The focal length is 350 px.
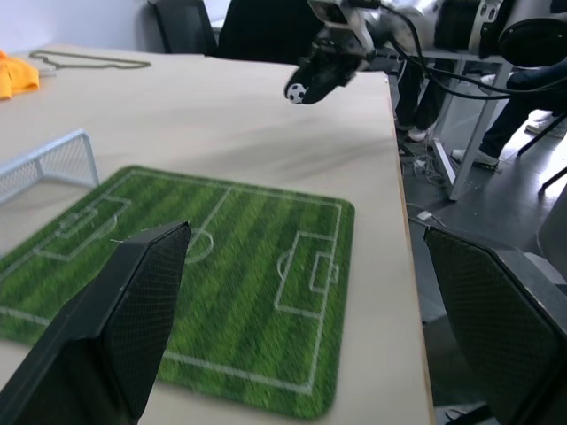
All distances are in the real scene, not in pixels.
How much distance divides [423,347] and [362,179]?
7.87 inches

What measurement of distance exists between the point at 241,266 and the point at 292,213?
7.7 centimetres

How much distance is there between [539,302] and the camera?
6.1 centimetres

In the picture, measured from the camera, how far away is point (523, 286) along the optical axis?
0.211ft

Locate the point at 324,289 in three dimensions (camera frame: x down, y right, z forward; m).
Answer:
(0.049, 0.028, 0.228)

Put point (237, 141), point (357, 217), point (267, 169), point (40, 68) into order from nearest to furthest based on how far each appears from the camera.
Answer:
point (357, 217) → point (267, 169) → point (237, 141) → point (40, 68)

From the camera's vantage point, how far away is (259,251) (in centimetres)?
25.7

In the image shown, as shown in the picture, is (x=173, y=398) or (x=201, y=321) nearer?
(x=173, y=398)

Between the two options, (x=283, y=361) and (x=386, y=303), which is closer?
(x=283, y=361)

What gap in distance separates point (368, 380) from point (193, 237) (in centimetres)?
15.7

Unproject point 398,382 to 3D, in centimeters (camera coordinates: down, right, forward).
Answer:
(8.6, 6.0, 17.9)

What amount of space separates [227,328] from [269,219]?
11.2 centimetres

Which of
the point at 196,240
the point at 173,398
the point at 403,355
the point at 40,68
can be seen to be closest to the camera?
the point at 173,398

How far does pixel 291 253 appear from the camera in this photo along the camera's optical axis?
0.256 metres

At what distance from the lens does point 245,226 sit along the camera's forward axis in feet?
0.923

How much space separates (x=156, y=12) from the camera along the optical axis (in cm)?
126.0

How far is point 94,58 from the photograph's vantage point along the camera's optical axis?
30.31 inches

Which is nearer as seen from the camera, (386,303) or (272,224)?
(386,303)

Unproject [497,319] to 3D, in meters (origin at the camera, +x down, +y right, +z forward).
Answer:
(0.021, 0.044, 0.070)

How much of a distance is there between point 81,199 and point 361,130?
0.350 meters

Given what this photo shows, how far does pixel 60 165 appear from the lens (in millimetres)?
357

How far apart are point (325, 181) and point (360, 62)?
14.3 cm

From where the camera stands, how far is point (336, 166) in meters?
0.382
